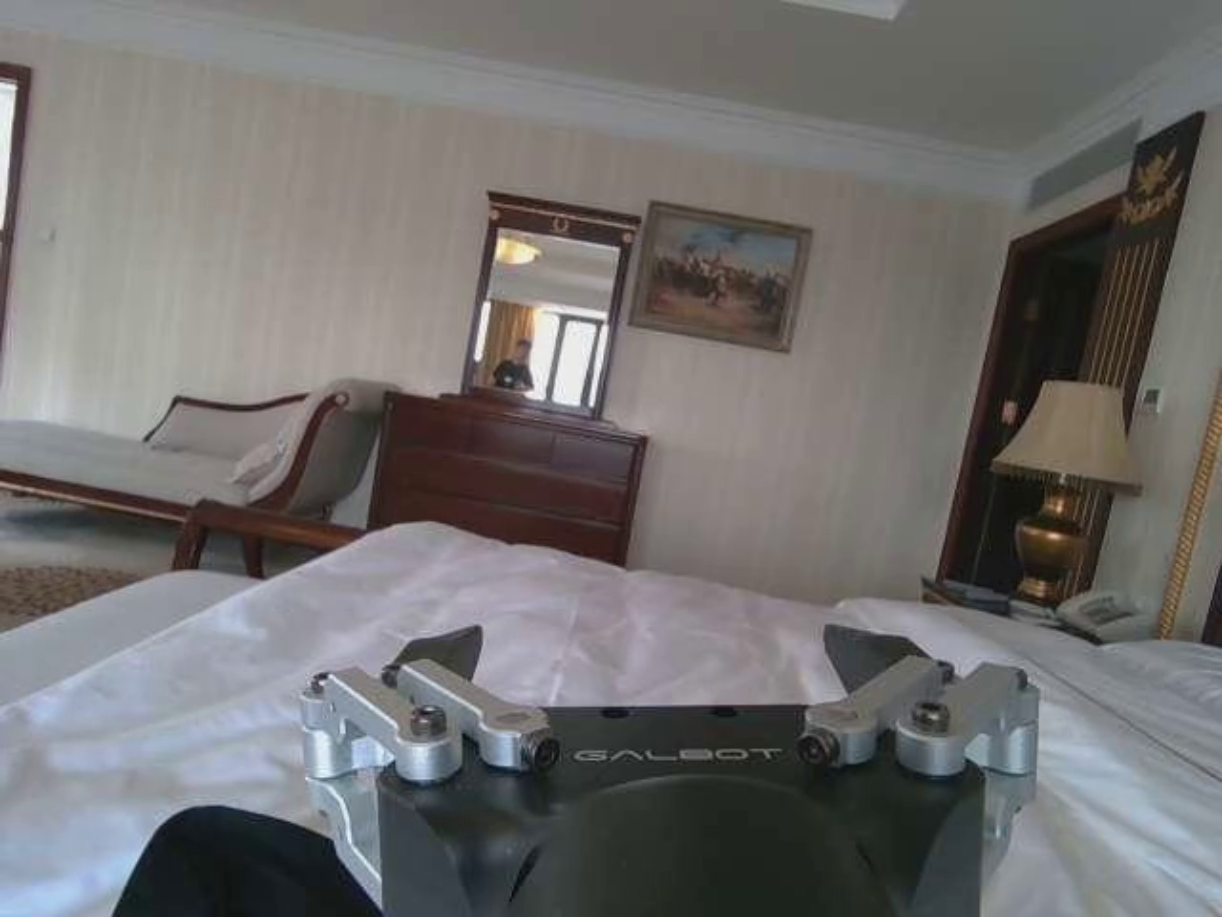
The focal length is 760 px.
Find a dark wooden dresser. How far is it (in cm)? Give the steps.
Position in the image: (506, 472)
Edges: (381, 455), (634, 494)
Size in pixels = sqrt((634 - 381)^2 + (494 - 455)^2) = 256 px
Real size ≈ 110.1 cm
Distance from the camera = focal length * real size / size in pixels = 760 * 110.1 / 256 = 326.9 cm
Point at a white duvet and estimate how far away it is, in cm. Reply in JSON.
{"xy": [184, 721], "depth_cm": 70.2}
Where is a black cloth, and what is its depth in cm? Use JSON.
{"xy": [218, 860], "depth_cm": 42.5}
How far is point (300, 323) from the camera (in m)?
3.65
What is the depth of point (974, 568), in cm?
346.6
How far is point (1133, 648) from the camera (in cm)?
168.7
